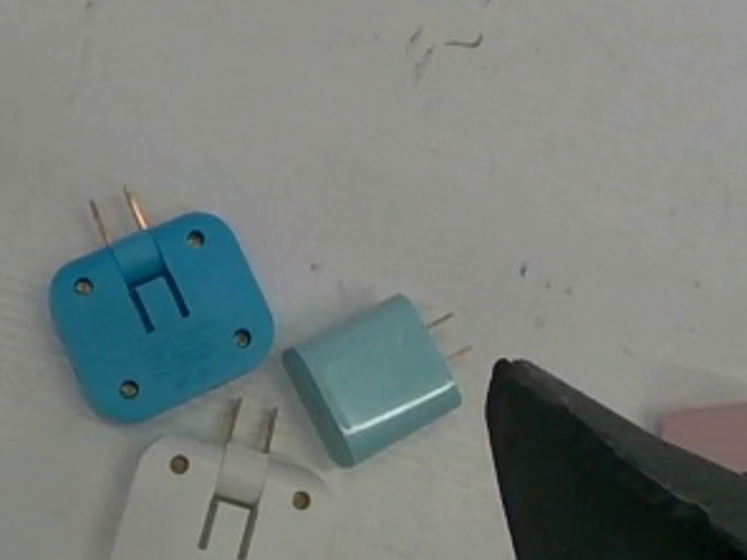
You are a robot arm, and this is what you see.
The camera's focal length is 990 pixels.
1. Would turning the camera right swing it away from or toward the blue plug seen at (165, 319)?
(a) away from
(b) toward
(a) away from
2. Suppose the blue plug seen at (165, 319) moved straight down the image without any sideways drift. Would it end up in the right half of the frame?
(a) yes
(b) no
(b) no
